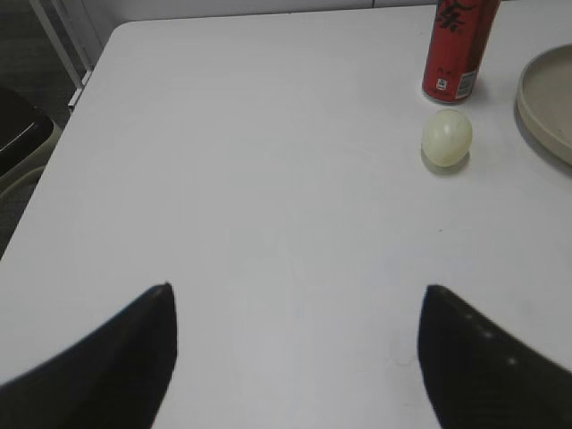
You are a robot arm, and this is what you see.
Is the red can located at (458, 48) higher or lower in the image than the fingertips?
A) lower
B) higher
B) higher

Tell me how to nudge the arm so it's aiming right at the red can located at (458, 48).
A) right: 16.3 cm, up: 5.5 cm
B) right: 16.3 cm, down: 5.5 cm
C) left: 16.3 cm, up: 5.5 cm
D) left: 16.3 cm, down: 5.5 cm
A) right: 16.3 cm, up: 5.5 cm

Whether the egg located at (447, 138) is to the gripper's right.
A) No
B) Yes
B) Yes

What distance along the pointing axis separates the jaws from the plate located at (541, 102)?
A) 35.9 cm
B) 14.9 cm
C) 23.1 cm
A) 35.9 cm

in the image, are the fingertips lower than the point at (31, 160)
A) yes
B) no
A) yes

